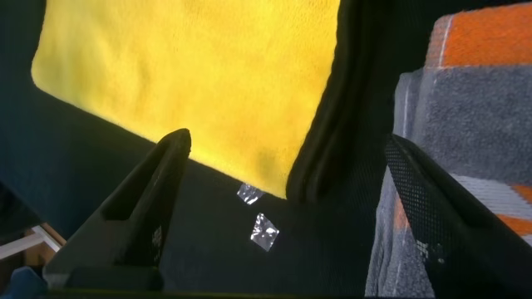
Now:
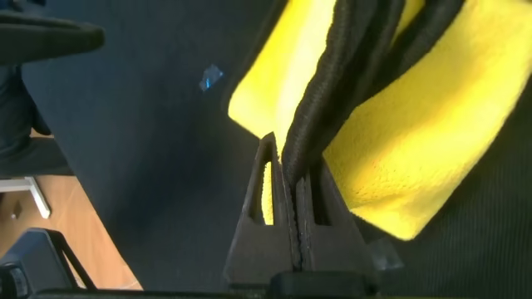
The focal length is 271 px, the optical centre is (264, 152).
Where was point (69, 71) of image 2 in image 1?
out of view
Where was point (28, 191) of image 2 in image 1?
[43, 242]
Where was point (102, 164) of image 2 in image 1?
[47, 193]
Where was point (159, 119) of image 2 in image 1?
[71, 137]
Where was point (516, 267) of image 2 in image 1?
[341, 157]
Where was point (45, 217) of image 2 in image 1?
hidden
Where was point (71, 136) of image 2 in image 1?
[15, 179]
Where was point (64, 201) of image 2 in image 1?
hidden
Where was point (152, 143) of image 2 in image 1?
[74, 160]
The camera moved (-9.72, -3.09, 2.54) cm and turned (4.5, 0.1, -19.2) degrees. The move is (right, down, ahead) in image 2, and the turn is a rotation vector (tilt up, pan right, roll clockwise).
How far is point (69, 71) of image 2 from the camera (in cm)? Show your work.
Same point in image 1: out of view, so can't triangulate
Estimated depth ≈ 37.2 cm
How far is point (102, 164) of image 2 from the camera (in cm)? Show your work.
Same point in image 1: (47, 193)
Lens distortion: small
Corrected for the turn = (47, 193) rotated by (-4.5, -0.1, 19.2) degrees = (40, 140)
Disparity in x = 40 − 102 = -62 px
Pixels from centre = 40 − 264 = -224 px
Depth = (focal length × move right − pixels from centre × move ahead) / disparity = (271 × (-9.72) − (-224) × 2.54) / (-62) = (-2634.12 − (-568.96)) / (-62) = -2065.16 / (-62) = 33.3 cm
